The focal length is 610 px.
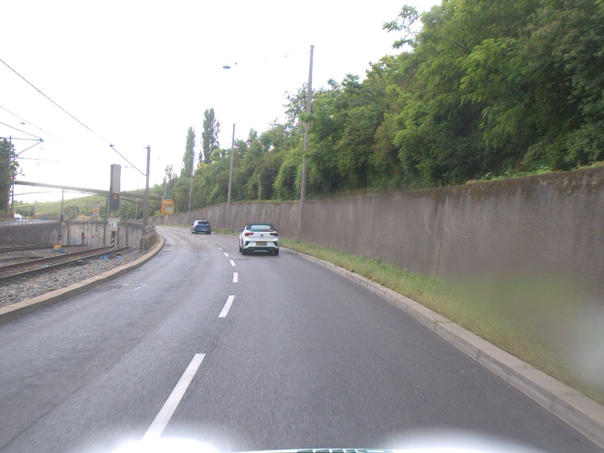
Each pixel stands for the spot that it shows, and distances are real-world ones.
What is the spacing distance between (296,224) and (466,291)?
27.9 m

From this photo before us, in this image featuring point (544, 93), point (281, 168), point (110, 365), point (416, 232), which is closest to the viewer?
point (110, 365)

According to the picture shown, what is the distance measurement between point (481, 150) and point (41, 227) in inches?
1692

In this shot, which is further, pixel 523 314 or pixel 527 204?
pixel 527 204

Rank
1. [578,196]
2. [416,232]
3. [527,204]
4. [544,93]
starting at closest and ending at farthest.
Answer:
1. [578,196]
2. [527,204]
3. [544,93]
4. [416,232]

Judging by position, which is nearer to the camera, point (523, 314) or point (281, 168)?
point (523, 314)

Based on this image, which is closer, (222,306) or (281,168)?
(222,306)

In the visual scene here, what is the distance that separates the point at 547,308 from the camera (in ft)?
27.4

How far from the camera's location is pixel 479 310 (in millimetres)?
8978

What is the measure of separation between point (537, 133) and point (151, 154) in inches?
1084

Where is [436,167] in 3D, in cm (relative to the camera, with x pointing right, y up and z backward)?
(442, 185, -1985)

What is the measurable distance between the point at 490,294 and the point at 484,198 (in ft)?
7.26

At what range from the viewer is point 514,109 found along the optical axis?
13320 millimetres

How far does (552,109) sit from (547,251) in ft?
16.6

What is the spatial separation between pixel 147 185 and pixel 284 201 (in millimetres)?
12804

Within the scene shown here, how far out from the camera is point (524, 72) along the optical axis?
39.4ft

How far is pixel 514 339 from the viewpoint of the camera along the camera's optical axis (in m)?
6.96

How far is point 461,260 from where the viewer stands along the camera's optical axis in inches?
500

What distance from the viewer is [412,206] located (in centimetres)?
1724

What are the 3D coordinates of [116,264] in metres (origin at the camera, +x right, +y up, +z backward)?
(-6.31, -1.21, -20.88)

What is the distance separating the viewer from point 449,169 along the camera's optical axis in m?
20.3

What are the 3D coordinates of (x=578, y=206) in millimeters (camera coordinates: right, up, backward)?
(3676, 252, -8049)

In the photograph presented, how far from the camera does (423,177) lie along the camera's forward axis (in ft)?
73.3
